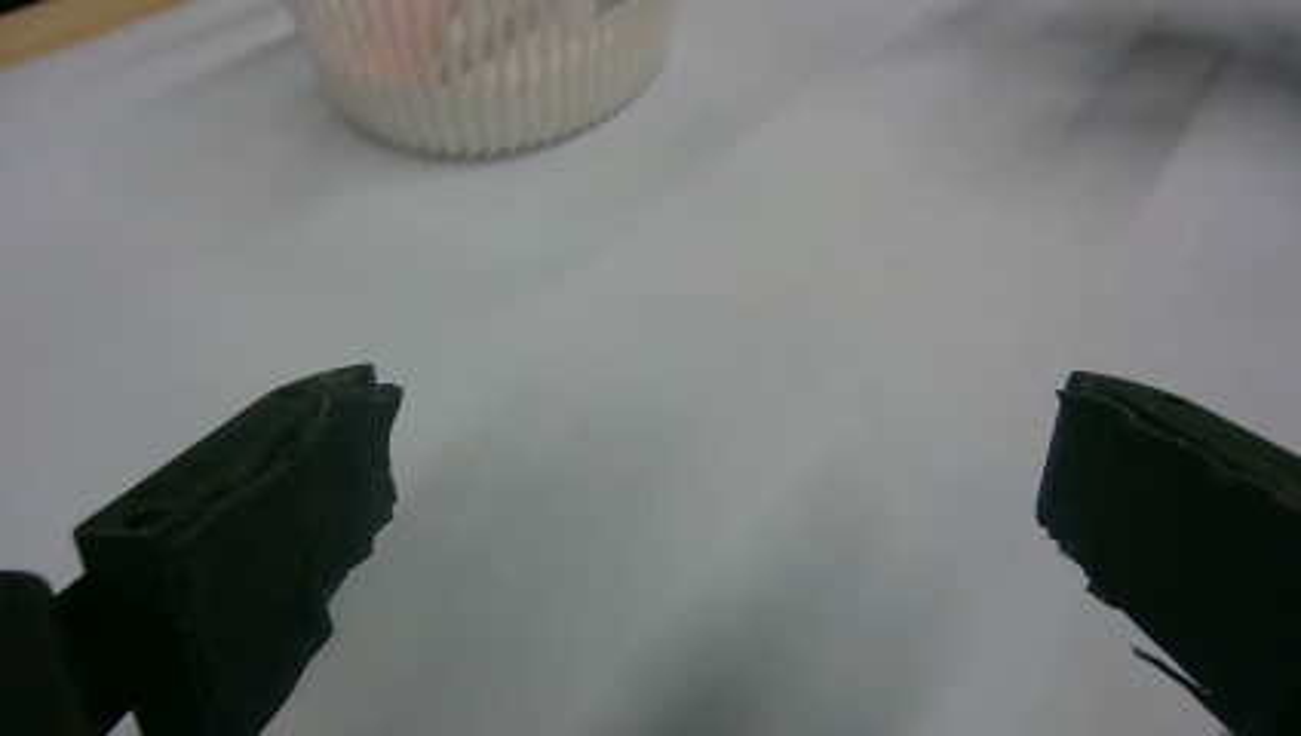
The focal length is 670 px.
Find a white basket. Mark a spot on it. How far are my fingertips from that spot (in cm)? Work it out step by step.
Where the fingertips would meet: pixel (707, 412), depth ≈ 11.4 cm
White basket: pixel (467, 78), depth ≈ 22.2 cm
Ahead = object depth − fingertip depth = 22.2 − 11.4 = 10.8 cm
Right of the fingertips ≈ -7.1 cm
Down from the fingertips ≈ -10.5 cm
Straight-line distance = √(ahead² + right² + down²) = √(10.8² + (-7.1)² + (-10.5)²) = 16.7 cm
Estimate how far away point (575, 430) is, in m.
0.184
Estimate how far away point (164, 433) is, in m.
0.179
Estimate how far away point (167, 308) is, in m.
0.204
